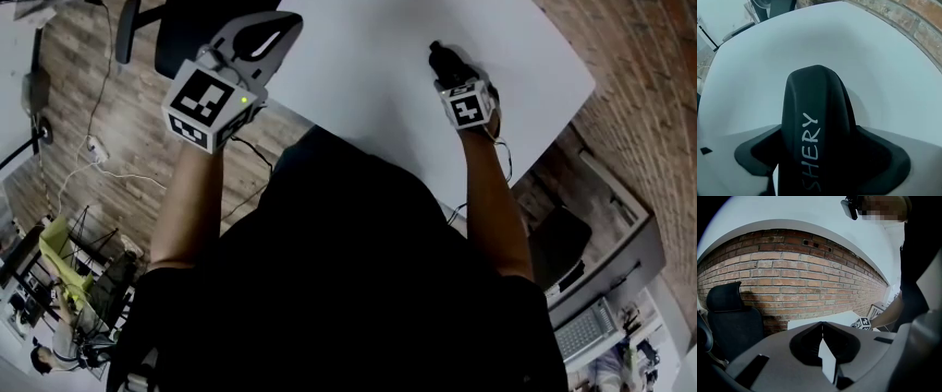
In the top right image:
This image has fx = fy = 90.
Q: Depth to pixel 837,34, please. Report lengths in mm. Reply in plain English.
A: Along the camera's viewing axis, pixel 837,34 is 191 mm out.
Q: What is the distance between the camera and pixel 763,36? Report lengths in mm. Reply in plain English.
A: The depth at pixel 763,36 is 212 mm.
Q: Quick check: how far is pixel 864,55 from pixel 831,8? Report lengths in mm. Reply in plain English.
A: The segment joining pixel 864,55 and pixel 831,8 has a length of 270 mm.
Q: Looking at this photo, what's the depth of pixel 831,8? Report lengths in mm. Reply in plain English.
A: Relative to the camera, pixel 831,8 sits at a depth of 251 mm.
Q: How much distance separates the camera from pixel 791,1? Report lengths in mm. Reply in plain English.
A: Seen from the camera, pixel 791,1 lies at a depth of 304 mm.
